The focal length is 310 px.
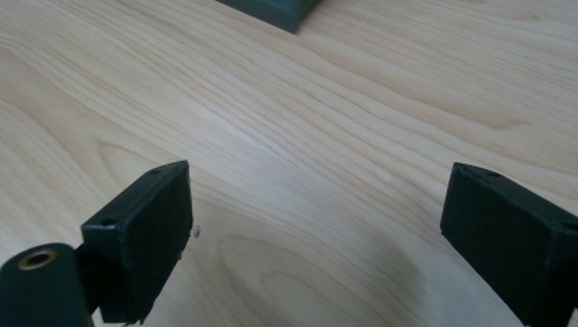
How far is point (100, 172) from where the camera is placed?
132mm

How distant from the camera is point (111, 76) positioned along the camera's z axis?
6.55 inches

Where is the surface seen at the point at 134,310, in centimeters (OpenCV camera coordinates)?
(-3.2, 3.0, 6.2)

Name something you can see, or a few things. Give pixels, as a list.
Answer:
- dark wire basket [265, 6]

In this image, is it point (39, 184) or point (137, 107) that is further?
point (137, 107)

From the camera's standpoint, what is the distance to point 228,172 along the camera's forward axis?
0.433ft

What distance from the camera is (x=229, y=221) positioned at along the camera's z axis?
0.393 ft

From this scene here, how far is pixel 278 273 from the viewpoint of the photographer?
0.109m

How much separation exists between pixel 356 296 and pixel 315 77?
4.31 inches

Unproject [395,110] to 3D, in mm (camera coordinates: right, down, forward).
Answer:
(52, -26, 152)

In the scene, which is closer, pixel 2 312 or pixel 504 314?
pixel 2 312

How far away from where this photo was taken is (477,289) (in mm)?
106

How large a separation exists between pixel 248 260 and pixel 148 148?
0.230 ft

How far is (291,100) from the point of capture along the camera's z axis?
15.6 cm

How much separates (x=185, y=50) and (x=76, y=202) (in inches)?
3.99

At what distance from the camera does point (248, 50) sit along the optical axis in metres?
0.178

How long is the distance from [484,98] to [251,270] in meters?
0.141

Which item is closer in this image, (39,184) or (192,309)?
(192,309)
